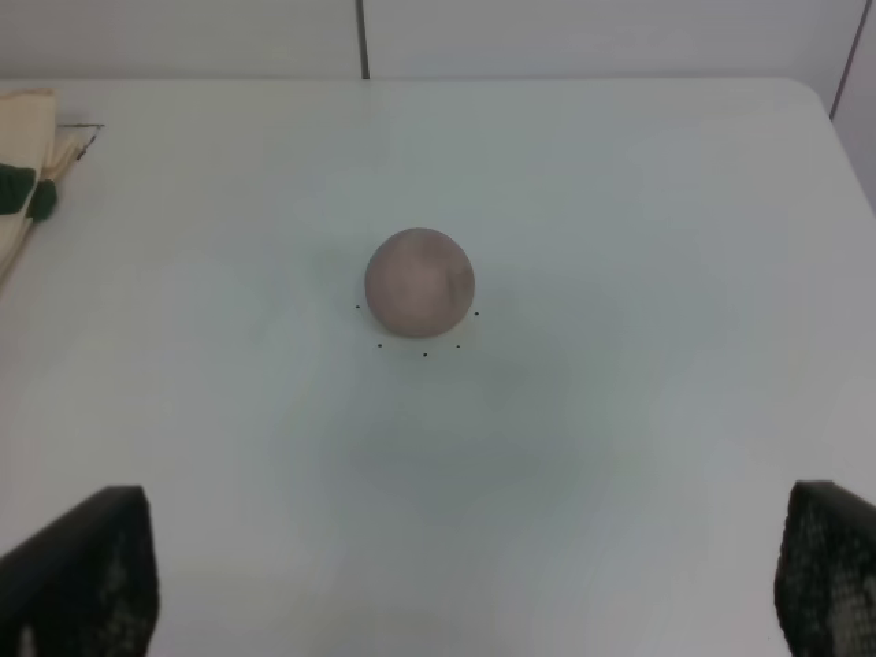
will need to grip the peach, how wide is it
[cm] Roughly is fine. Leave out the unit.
7

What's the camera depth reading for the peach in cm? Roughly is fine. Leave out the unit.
47

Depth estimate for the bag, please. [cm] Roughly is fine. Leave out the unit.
62

